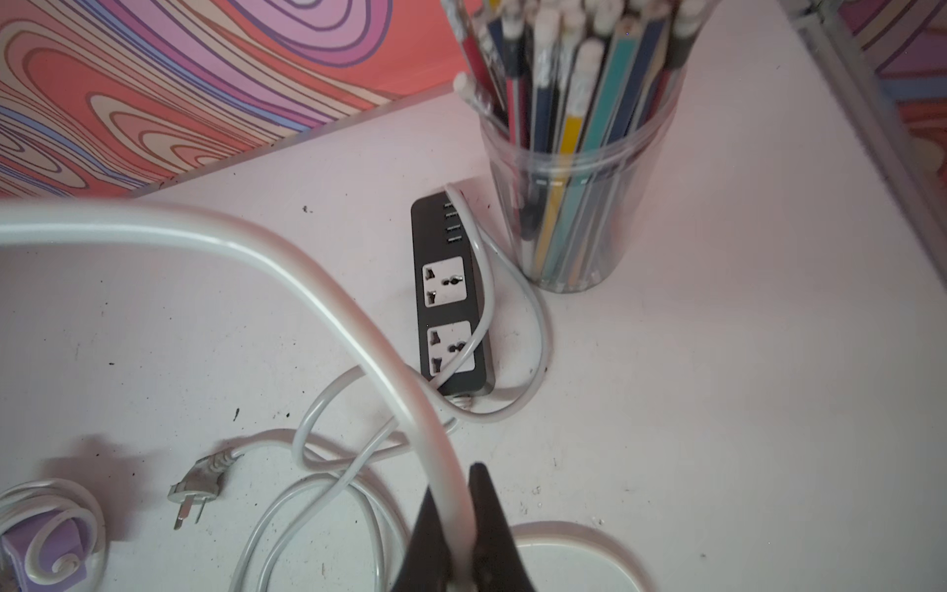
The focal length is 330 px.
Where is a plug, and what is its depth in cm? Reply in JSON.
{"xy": [199, 488], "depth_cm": 27.8}
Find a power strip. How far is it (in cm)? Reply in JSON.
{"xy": [449, 290], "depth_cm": 25.8}
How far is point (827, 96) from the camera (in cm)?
24.9
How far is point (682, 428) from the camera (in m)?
0.215
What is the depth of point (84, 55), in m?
0.360
